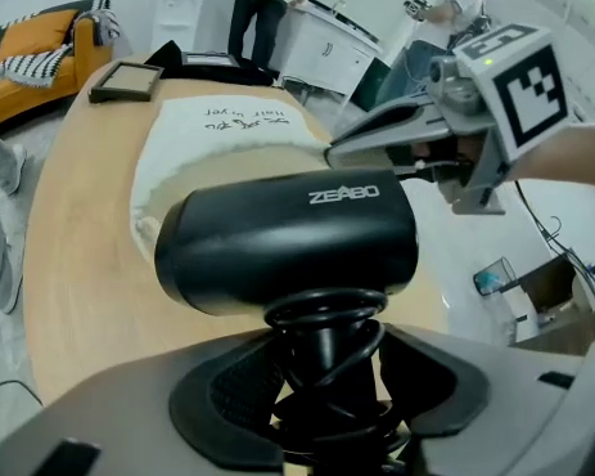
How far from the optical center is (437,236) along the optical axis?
3.941 ft

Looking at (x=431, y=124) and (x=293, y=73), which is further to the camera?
(x=293, y=73)

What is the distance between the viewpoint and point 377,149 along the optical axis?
147 millimetres

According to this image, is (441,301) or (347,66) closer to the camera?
(441,301)

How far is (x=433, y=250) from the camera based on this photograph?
110.2cm

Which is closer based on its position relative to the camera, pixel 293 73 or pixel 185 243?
pixel 185 243

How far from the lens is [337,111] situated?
5.692 feet

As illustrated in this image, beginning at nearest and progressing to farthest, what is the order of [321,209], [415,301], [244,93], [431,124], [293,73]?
[321,209] < [431,124] < [415,301] < [244,93] < [293,73]

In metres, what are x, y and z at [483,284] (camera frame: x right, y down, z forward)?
(1.480, 0.392, 1.108)

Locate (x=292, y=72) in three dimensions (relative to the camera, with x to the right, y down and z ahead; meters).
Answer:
(-0.092, -1.374, 1.340)

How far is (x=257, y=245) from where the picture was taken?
0.087 m

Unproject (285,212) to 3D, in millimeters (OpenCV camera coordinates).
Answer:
(-5, -11, 86)

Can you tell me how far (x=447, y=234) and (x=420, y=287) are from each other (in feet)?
4.756

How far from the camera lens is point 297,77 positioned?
1.404 metres

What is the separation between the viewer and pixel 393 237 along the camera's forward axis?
0.255 ft

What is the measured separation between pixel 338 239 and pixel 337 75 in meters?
2.170

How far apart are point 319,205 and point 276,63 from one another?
6.353 ft

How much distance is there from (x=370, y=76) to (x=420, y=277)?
256.8 centimetres

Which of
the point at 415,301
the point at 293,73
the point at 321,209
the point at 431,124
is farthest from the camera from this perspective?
the point at 293,73

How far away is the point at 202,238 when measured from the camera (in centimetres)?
9.0

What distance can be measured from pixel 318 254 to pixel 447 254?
1.519 meters

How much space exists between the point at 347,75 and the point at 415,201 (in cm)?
145.8

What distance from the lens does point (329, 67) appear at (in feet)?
4.659
